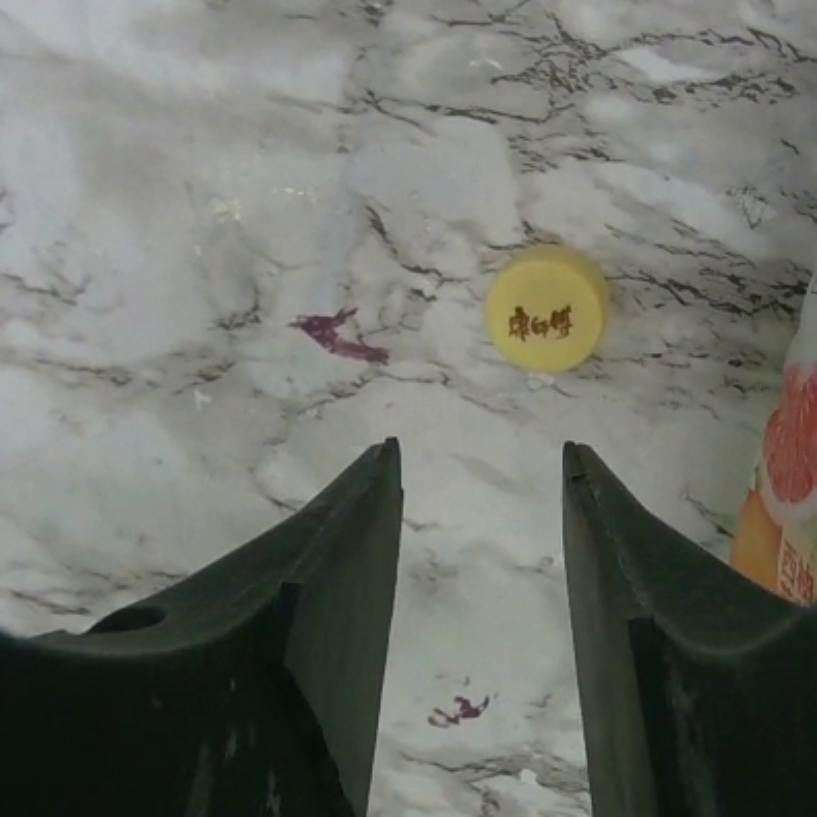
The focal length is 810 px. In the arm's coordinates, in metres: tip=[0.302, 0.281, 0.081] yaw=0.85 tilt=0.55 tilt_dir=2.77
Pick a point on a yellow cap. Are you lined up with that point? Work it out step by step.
Yellow cap: at (549, 300)
Where the gripper would land: (534, 358)
Offset right in the picture: about 0.004 m
Offset up in the picture: about 0.015 m
Picture right, in the arm's axes = (cos(yaw), sin(yaw)) = (cos(0.85), sin(0.85)) = (0.660, 0.751)
Picture up, in the arm's axes = (-sin(yaw), cos(yaw)) = (-0.751, 0.660)
Move = offset right * picture right + offset up * picture up = 0.004 * (0.660, 0.751) + 0.015 * (-0.751, 0.660) = (-0.009, 0.013) m
Target = tip + move = (0.302, 0.281) + (-0.009, 0.013) = (0.293, 0.294) m
Length of the move = sqrt((-0.009)^2 + 0.013^2) = 0.016 m
Lined up (within 0.02 m)? 0.016 < 0.02, so yes
